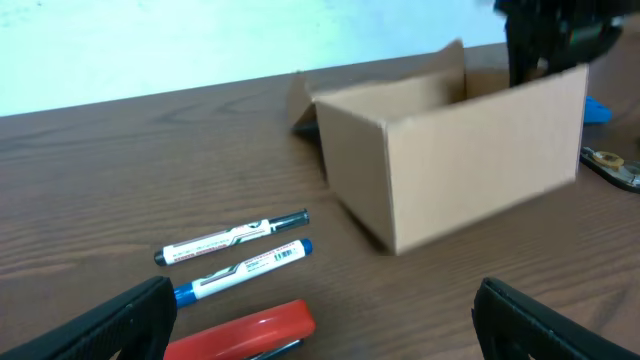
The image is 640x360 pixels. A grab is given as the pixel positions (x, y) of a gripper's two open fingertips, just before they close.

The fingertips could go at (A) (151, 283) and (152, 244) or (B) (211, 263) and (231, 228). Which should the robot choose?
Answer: B

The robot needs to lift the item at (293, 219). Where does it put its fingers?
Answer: [[228, 225], [234, 260]]

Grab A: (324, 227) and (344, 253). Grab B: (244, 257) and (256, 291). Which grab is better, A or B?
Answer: B

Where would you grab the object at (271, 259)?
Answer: [[245, 257], [257, 289]]

